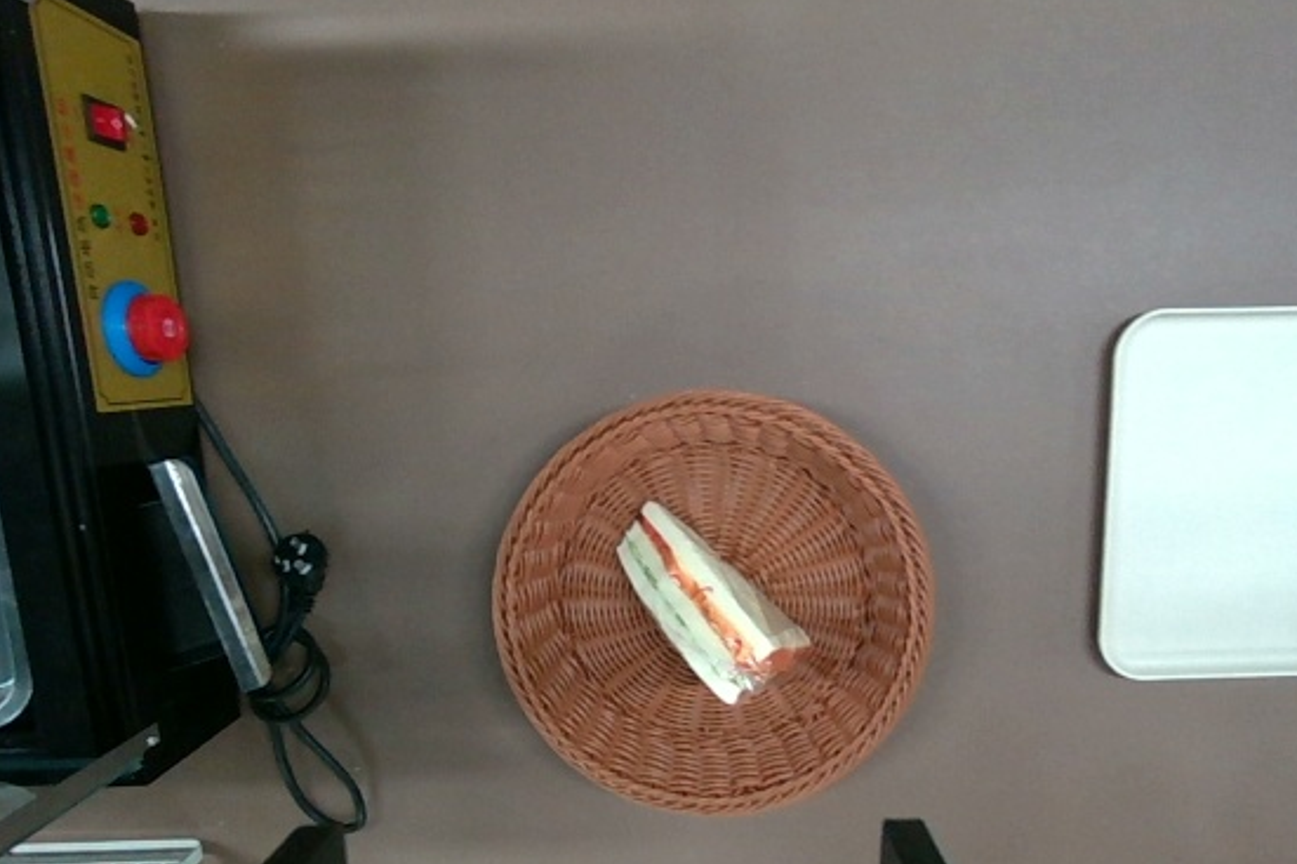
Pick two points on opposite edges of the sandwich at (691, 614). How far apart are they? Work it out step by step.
Actual size ≈ 5.9 cm
Edge pixels: (669, 639), (732, 570)
Size in the image = √((732 − 669)² + (639 − 570)²) = 93 px
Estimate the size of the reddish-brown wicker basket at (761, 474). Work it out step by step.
Actual size ≈ 29.5 cm
Edge pixels: (495, 602), (933, 602)
Size in the image = 933 − 495 = 438 px
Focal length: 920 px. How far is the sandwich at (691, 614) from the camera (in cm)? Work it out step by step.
Distance from the camera = focal length × actual size ÷ size in the image = 920 × 5.9 ÷ 93 = 58.4 cm
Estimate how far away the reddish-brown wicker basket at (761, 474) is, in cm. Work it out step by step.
Distance from the camera = focal length × actual size ÷ size in the image = 920 × 29.5 ÷ 438 = 62.0 cm
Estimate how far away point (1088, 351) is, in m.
0.634
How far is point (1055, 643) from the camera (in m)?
0.675
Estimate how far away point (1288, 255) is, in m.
0.621
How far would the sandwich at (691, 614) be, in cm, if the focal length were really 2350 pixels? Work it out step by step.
Distance from the camera = focal length × actual size ÷ size in the image = 2350 × 5.9 ÷ 93 = 149.1 cm
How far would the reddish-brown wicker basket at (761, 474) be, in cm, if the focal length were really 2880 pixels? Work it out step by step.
Distance from the camera = focal length × actual size ÷ size in the image = 2880 × 29.5 ÷ 438 = 194.0 cm
